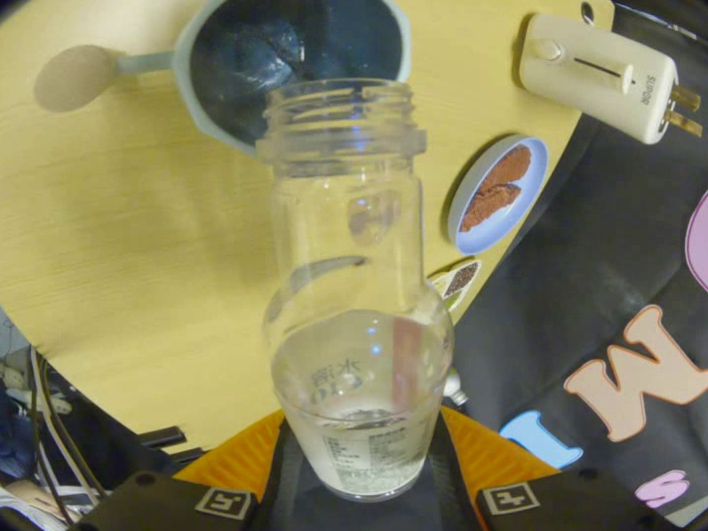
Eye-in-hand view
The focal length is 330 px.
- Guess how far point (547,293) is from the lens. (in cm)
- ~70.6 cm
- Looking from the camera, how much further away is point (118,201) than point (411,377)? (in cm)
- ~9.2 cm
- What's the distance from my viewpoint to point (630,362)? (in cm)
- ~51.7 cm
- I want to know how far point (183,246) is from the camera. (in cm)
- ~23.6 cm
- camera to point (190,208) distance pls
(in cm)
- ~21.8 cm
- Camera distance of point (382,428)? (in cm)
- ~8.7 cm
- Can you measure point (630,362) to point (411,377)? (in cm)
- ~78.6 cm
